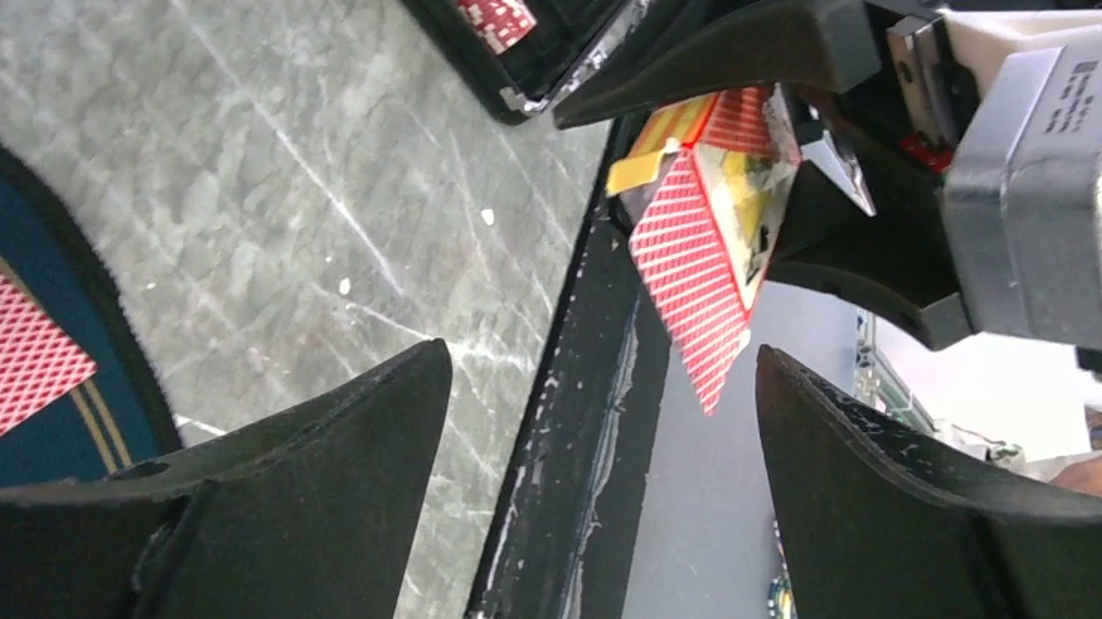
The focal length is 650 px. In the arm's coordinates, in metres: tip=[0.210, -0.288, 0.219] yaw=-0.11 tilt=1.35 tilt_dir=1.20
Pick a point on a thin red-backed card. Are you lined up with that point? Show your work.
Thin red-backed card: at (44, 367)
Where the gripper would land if it went straight down: (250, 424)
Offset right in the picture ≈ -0.073 m
Offset up in the picture ≈ 0.011 m
Picture right, in the arm's axes = (cos(yaw), sin(yaw)) = (cos(-0.11), sin(-0.11)) = (0.994, -0.110)
Picture up, in the arm's axes = (-sin(yaw), cos(yaw)) = (0.110, 0.994)
Move = offset right × picture right + offset up × picture up = -0.073 × (0.994, -0.110) + 0.011 × (0.110, 0.994) = (-0.071, 0.019) m
New position = tip + move = (0.210, -0.288) + (-0.071, 0.019) = (0.139, -0.269) m
Distance to move = √((-0.071)² + 0.019²) = 0.073 m
Lined up (within 0.02 m)? 0.073 ≥ 0.02, so no
